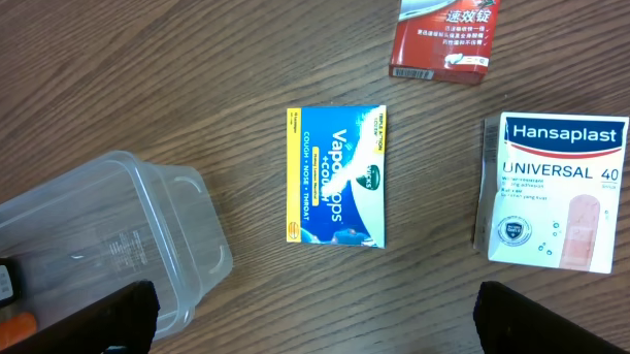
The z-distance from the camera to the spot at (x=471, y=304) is 0.278m.
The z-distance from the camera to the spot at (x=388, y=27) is 0.284m.
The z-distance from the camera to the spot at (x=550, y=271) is 0.266m.
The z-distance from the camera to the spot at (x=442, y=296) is 0.282m.
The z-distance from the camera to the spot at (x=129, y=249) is 0.342m.
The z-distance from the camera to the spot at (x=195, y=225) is 0.268m.
